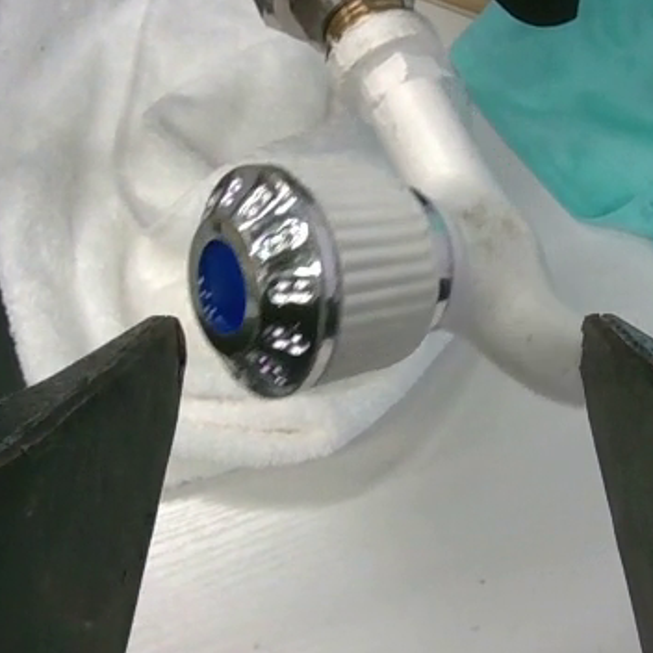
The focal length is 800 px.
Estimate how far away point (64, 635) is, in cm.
9.5
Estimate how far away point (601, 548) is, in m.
0.391
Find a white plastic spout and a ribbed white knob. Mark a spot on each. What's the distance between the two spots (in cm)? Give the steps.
White plastic spout: at (394, 71), depth ≈ 17.1 cm
Ribbed white knob: at (318, 251), depth ≈ 12.1 cm
Offset in the image plane ≈ 3.9 cm
Depth offset = 17.1 − 12.1 = 5.0 cm
Straight-line distance = √(offset in the image plane² + depth offset²) = √(3.9² + 5.0²) = 6.3 cm
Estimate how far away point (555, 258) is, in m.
0.472
